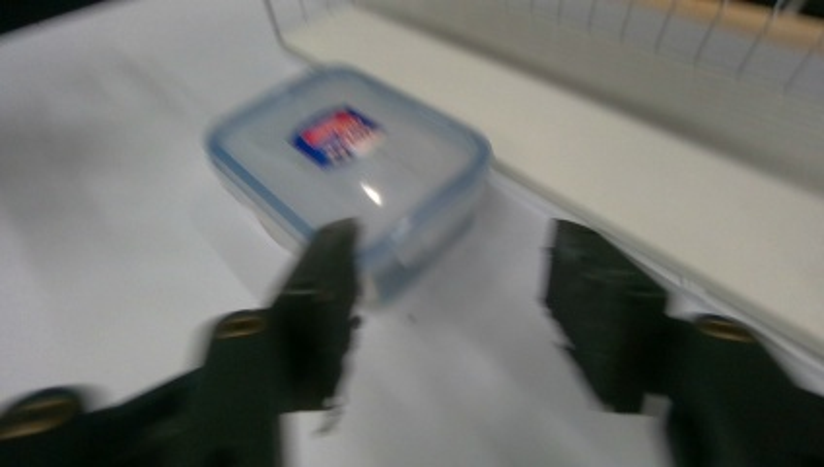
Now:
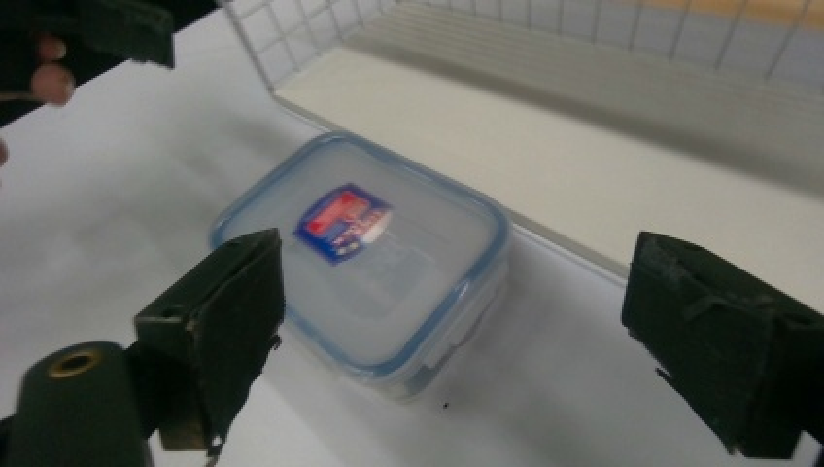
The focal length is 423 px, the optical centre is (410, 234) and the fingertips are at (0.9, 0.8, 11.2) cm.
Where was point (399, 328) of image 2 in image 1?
[379, 225]
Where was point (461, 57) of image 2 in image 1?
[464, 26]
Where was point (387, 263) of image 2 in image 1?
[373, 171]
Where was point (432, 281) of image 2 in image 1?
[412, 190]
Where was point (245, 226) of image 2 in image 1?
[244, 132]
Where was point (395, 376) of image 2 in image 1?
[372, 265]
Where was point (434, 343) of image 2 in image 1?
[410, 242]
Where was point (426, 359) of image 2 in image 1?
[402, 255]
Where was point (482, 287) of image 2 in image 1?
[459, 203]
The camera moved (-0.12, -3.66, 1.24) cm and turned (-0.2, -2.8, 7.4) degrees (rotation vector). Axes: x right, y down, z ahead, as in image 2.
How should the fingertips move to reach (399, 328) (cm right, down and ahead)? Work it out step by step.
Match in image 1: (379, 225)
Lens distortion: small
Corrected for the turn = (379, 225) rotated by (0.2, 2.8, -7.4) degrees = (399, 226)
Parallax in y = 226 - 328 = -102 px
Pixels from centre = 226 - 234 = -8 px
Depth = (focal length * move down - pixels from centre * move ahead) / parallax = (423 * (-3.66) - (-8) * 1.24) / (-102) = (-1548.18 - (-9.92)) / (-102) = -1538.26 / (-102) = 15.1 cm
Right of the camera = (x - centre x) * depth / focal length = (399 - 410) * 15.1 / 423 = -0.4 cm
Down from the camera = (y - centre y) * depth / focal length = (328 - 234) * 15.1 / 423 = 3.4 cm
Offset = (right, down, depth) - fingertips = (-0.4, 3.4, 15.1) - (0.9, 0.8, 11.2) = (-1.3, 2.6, 3.9) cm
Is that point where the fingertips would close? no
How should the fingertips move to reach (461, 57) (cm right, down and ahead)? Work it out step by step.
Match in image 1: (464, 26)
Lens distortion: small
Corrected for the turn = (464, 26) rotated by (0.2, 2.8, -7.4) degrees = (458, 16)
Parallax in y = 16 - 57 = -41 px
Pixels from centre = 16 - 234 = -218 px
Depth = (focal length * move down - pixels from centre * move ahead) / parallax = (423 * (-3.66) - (-218) * 1.24) / (-41) = (-1548.18 - (-270.32)) / (-41) = -1277.86 / (-41) = 31.2 cm
Right of the camera = (x - centre x) * depth / focal length = (461 - 410) * 31.2 / 423 = 3.8 cm
Down from the camera = (y - centre y) * depth / focal length = (57 - 234) * 31.2 / 423 = -13.1 cm
Offset = (right, down, depth) - fingertips = (3.8, -13.1, 31.2) - (0.9, 0.8, 11.2) = (2.9, -13.9, 20.0) cm
Is that point where the fingertips would close? no
